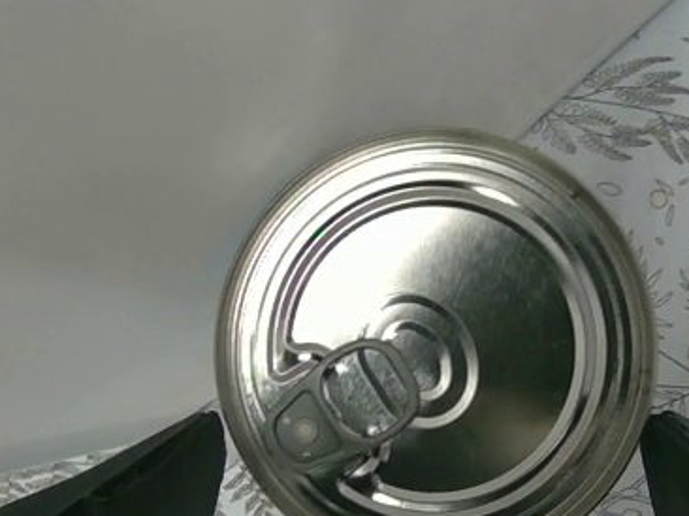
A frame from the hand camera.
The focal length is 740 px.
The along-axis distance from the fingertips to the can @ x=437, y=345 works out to 0.008 metres.
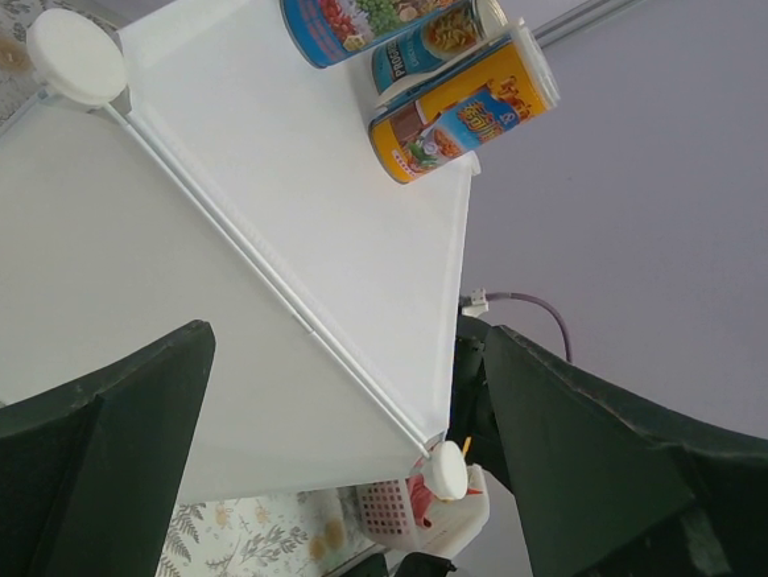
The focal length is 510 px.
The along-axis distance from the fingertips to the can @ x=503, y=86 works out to 0.264 metres.
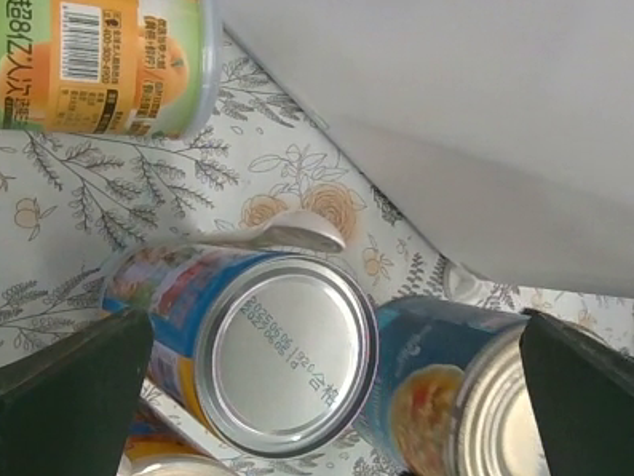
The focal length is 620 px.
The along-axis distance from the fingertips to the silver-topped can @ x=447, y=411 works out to 0.016 metres.
